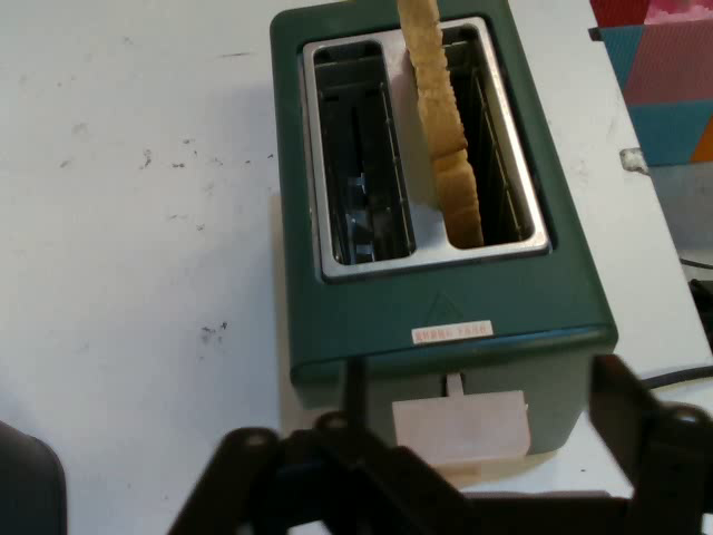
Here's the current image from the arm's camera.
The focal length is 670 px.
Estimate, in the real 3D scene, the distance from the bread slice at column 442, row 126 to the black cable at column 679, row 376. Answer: 24.5 cm
